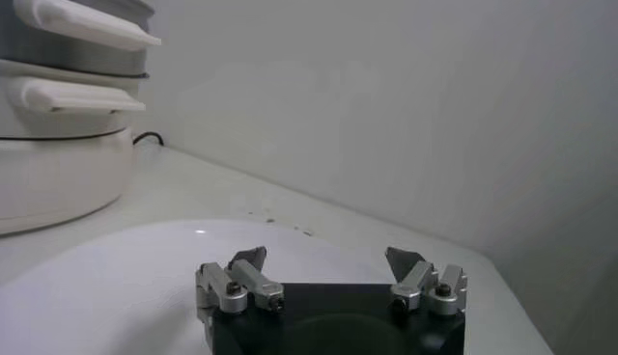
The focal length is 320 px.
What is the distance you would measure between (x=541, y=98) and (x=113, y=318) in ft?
1.802

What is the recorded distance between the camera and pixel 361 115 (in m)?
0.520

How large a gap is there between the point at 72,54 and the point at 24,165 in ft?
0.314

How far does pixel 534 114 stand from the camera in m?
0.451

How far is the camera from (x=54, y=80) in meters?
0.241

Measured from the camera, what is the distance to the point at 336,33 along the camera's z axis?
1.668ft

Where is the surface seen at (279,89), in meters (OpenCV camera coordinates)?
(-0.057, -0.159, 0.551)

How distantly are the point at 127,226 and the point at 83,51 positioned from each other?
168 mm

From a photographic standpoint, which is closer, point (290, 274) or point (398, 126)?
point (290, 274)

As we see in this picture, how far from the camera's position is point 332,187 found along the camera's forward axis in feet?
1.838

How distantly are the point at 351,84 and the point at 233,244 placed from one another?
325 mm

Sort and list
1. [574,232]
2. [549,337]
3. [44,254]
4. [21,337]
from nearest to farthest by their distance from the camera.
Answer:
[21,337]
[44,254]
[574,232]
[549,337]

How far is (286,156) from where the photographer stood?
1.882 feet

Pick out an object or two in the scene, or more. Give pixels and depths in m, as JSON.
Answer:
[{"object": "white plate", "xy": [145, 280], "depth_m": 0.246}]

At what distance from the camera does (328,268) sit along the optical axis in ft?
1.132

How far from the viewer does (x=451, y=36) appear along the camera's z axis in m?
0.460

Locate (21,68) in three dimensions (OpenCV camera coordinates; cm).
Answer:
(-20.5, -7.9, 22.4)

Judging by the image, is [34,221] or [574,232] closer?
[34,221]
